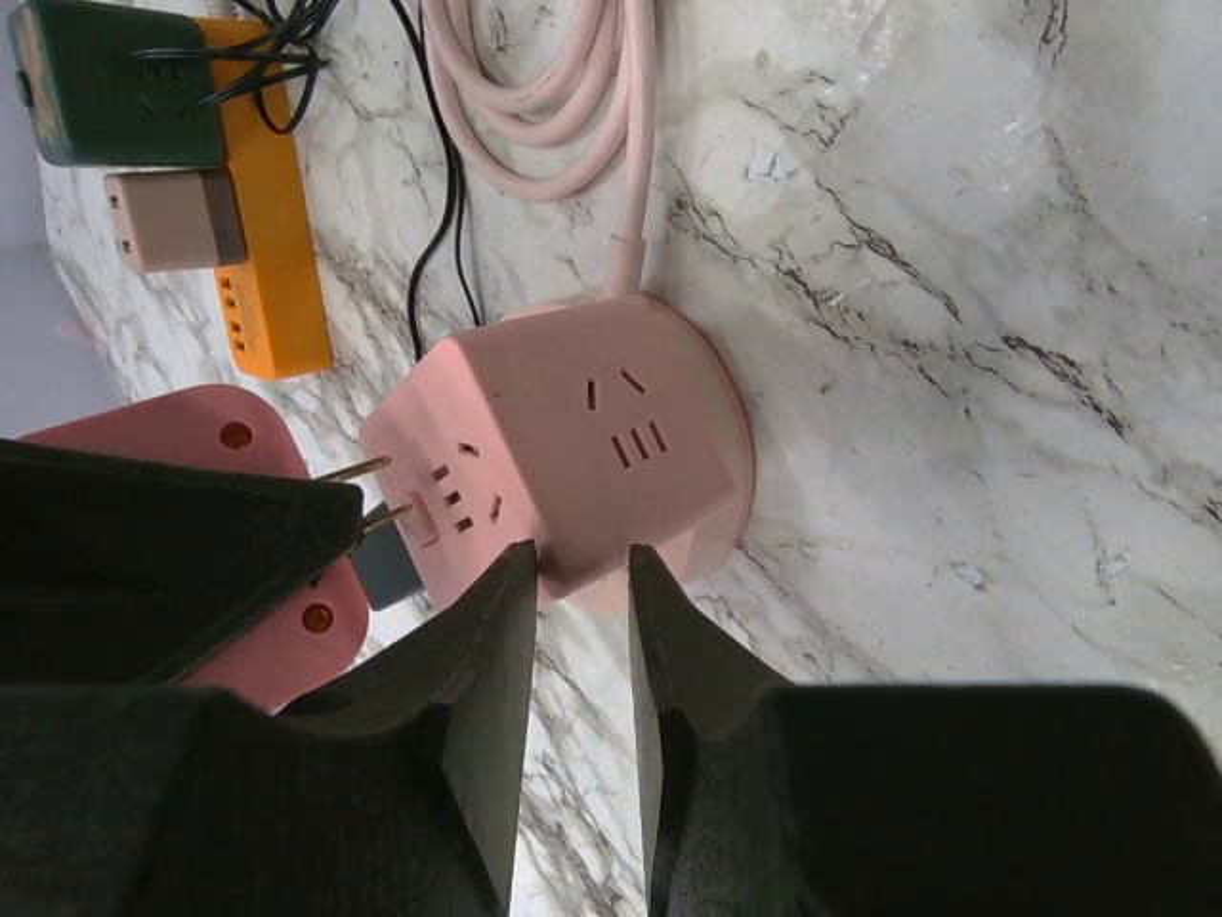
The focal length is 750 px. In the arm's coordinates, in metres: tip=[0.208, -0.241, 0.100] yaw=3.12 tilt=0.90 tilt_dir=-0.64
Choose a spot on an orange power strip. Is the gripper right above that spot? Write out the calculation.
Orange power strip: pixel (273, 314)
Where the gripper would land: (605, 552)
Error right in the image ≈ -0.273 m
Error up in the image ≈ 0.003 m
Image right, in the arm's axes = (cos(yaw), sin(yaw)) = (cos(3.12), sin(3.12)) = (-1.000, 0.022)
Image up, in the arm's axes = (-sin(yaw), cos(yaw)) = (-0.022, -1.000)
Move = error right * image right + error up * image up = -0.273 * (-1.000, 0.022) + 0.003 * (-0.022, -1.000) = (0.273, -0.009) m
Target = tip + move = (0.208, -0.241) + (0.273, -0.009) = (0.481, -0.250) m
Distance to move = sqrt(0.273^2 + (-0.009)^2) = 0.273 m
Lined up (within 0.02 m)? 0.273 >= 0.02, so no
